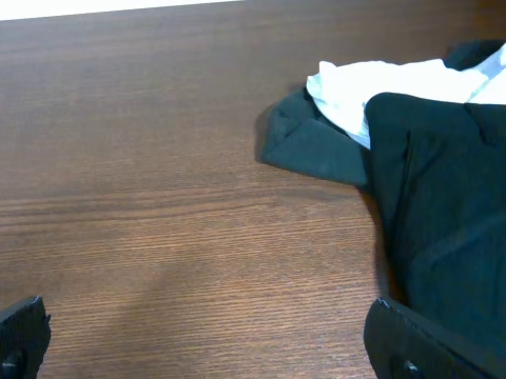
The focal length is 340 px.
The gap from the gripper tips to the black cloth at column 459, row 153 is around 27.7 centimetres.
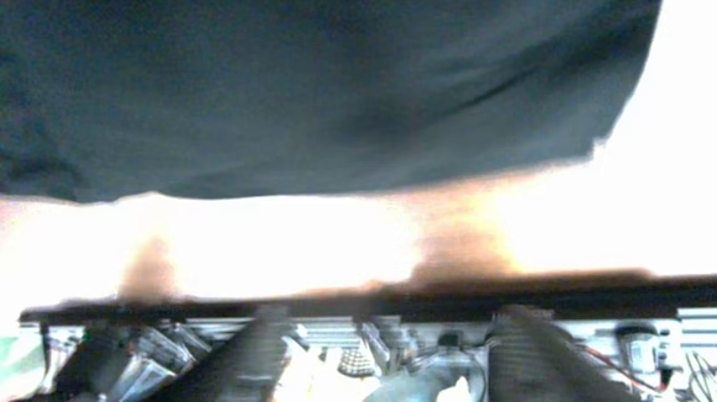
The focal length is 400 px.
The gap from the gripper tips to the black cloth at column 228, row 77 is around 16.0 centimetres.
